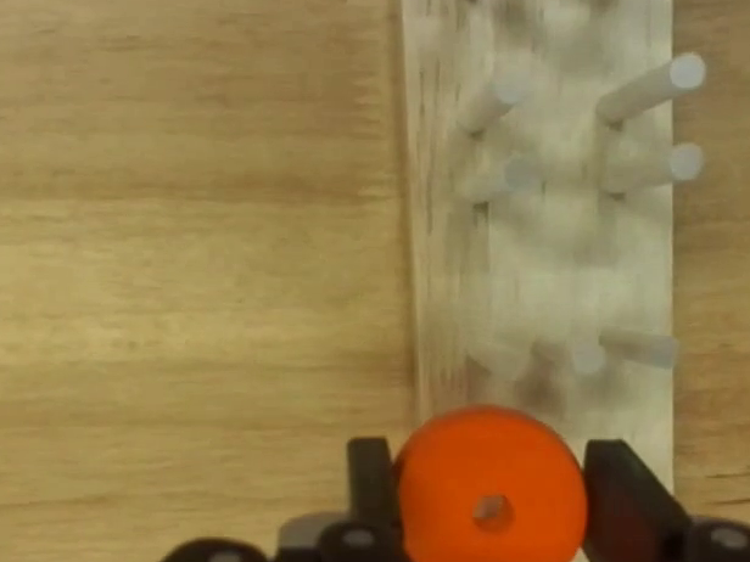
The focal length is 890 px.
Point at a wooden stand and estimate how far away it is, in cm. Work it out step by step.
Position in the image: (541, 260)
Edge pixels: (410, 218), (671, 218)
Span in the image = 671 - 410 = 261 px
Real span ≈ 5.5 cm
Distance = focal length × real span / span in the image = 890 × 5.5 / 261 = 18.8 cm
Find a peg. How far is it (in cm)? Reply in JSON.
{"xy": [659, 169], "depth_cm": 17.3}
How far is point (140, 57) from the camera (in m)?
0.188
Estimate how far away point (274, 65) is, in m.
0.189
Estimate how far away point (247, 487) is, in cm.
20.3
